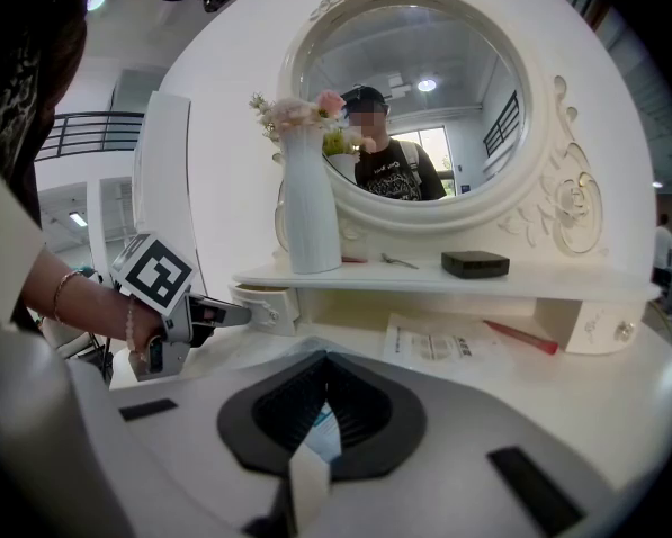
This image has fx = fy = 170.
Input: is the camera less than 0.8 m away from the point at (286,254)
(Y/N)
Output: Y
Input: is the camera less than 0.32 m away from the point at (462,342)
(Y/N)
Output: Y
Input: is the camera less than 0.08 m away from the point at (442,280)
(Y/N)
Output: N
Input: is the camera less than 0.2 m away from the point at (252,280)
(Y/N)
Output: N
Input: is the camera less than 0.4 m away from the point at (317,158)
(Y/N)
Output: Y
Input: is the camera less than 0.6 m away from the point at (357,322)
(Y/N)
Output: Y
